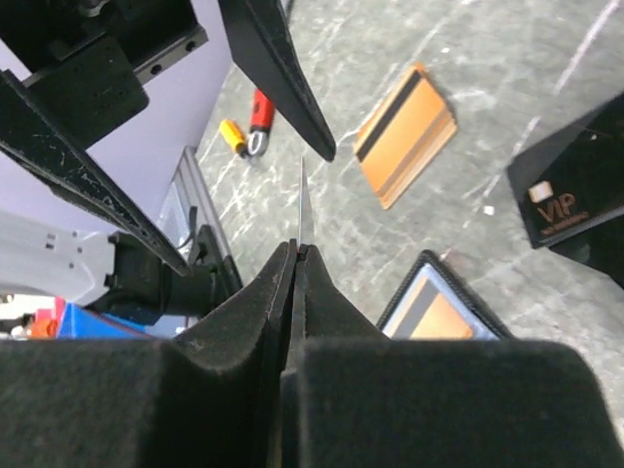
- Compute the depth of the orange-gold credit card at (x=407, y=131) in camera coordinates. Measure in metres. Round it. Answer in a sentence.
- In this image, the depth of the orange-gold credit card at (x=407, y=131) is roughly 0.37m.
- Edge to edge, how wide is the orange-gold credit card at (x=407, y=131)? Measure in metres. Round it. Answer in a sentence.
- The breadth of the orange-gold credit card at (x=407, y=131) is about 0.09m.
